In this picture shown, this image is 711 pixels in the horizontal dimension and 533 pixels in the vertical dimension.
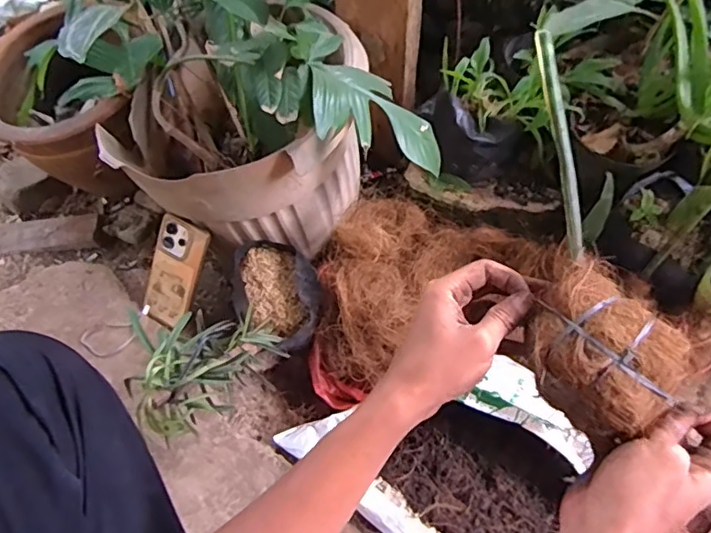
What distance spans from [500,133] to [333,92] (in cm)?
30.7

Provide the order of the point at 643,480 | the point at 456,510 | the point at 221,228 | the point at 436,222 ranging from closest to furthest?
the point at 643,480
the point at 456,510
the point at 221,228
the point at 436,222

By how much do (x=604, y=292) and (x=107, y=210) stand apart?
2.810 ft

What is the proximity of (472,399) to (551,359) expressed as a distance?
0.320 m

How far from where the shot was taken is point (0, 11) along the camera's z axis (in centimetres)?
123.5

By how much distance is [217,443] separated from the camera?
0.720 metres

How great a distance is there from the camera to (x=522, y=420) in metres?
0.697

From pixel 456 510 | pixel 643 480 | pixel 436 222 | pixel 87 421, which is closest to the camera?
pixel 643 480

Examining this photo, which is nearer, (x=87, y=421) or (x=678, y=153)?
(x=87, y=421)

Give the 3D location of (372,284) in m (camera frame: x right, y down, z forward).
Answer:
(0.020, 0.023, 0.704)

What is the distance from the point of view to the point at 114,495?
1.362 ft

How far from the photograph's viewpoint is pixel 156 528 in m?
0.443

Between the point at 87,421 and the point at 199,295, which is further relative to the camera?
the point at 199,295

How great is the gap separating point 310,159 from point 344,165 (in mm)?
135

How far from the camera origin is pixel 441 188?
0.860m

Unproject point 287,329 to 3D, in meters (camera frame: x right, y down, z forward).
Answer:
(-0.092, 0.084, 0.743)

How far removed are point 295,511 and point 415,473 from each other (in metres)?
0.356

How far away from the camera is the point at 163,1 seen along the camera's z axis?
76.3cm

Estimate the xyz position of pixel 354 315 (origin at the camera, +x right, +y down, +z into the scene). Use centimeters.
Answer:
(-0.2, 6.1, 69.3)

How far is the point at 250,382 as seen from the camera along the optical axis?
0.791 meters

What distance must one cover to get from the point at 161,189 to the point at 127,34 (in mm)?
289

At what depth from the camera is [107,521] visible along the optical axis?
0.404m

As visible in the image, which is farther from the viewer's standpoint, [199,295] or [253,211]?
[199,295]
